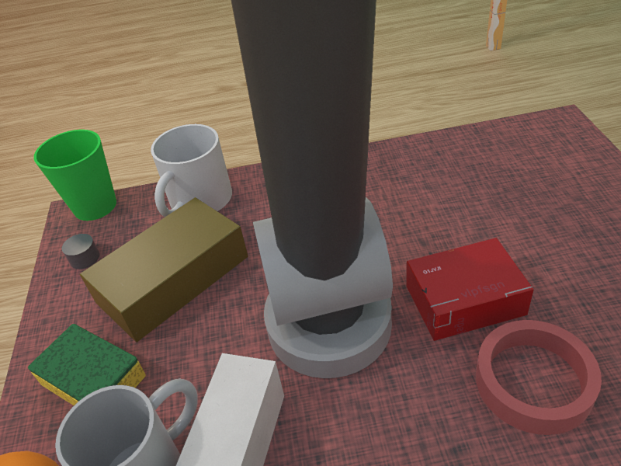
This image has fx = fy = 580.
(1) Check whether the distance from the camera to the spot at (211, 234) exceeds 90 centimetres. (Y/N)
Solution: N
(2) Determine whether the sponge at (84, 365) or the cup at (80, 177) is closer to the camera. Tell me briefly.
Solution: Looks like the sponge.
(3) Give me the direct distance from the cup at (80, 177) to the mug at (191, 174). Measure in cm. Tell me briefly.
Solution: About 13.0 centimetres.
